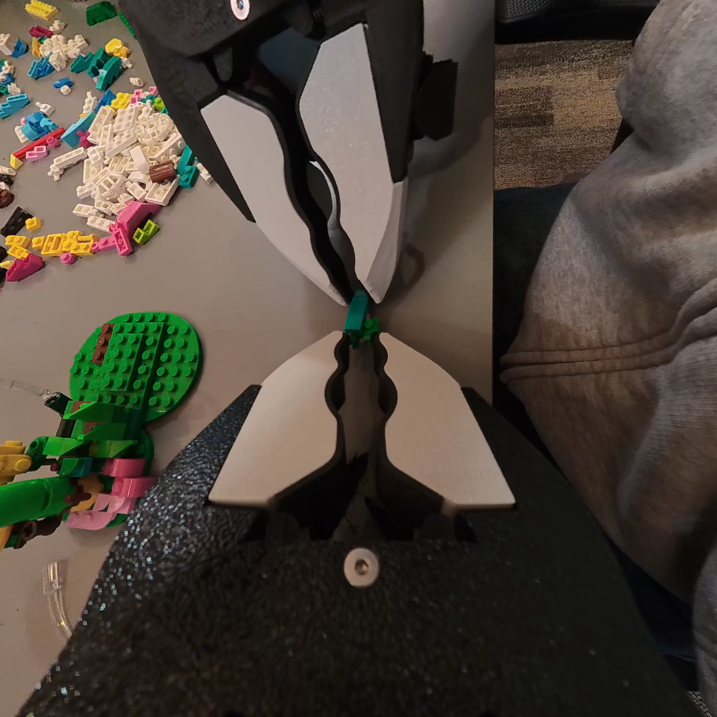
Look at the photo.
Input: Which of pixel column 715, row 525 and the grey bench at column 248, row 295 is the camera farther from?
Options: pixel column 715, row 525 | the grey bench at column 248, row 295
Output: the grey bench at column 248, row 295
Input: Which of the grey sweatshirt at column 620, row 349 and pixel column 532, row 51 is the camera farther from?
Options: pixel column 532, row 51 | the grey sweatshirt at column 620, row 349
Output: pixel column 532, row 51
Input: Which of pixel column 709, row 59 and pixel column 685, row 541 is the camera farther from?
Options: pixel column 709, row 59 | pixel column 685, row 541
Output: pixel column 685, row 541
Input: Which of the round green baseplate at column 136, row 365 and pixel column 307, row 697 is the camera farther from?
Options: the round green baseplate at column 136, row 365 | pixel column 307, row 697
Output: the round green baseplate at column 136, row 365
